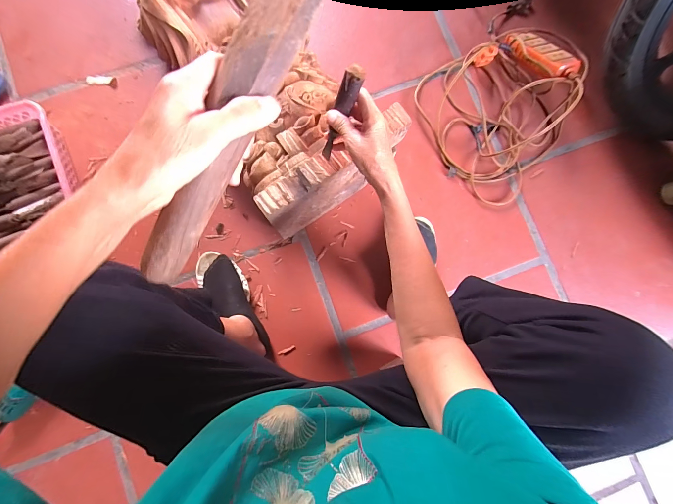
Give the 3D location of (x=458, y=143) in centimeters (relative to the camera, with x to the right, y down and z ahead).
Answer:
(29.5, -26.3, 73.2)

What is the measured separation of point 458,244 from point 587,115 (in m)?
0.400

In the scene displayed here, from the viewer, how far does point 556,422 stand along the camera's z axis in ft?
0.900

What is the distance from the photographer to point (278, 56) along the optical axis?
0.225 m

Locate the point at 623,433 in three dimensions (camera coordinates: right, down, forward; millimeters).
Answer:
(235, 149, 247)

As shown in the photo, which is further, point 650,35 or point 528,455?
point 650,35

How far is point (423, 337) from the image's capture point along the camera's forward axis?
370 mm

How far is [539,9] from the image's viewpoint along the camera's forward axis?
74.5 cm

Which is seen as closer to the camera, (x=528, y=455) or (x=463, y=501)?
(x=463, y=501)

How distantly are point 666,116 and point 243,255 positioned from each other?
0.991m

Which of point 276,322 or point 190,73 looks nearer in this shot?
point 190,73

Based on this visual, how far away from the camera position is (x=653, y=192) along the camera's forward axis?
713 millimetres

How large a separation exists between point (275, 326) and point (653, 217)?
2.980 feet

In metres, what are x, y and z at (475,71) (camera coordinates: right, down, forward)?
(0.334, -0.432, 0.725)

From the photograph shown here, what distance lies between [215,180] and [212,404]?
1.041 ft

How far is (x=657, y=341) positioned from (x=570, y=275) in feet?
1.676

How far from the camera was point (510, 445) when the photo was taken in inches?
9.15

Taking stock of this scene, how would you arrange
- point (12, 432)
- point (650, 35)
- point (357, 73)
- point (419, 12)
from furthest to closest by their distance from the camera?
point (419, 12)
point (12, 432)
point (650, 35)
point (357, 73)

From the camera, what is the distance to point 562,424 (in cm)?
27.2

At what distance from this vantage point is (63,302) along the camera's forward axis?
230mm

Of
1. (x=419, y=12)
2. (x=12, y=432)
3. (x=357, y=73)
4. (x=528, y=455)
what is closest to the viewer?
(x=528, y=455)

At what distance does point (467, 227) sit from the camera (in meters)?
0.703

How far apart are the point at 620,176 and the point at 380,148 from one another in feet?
2.299
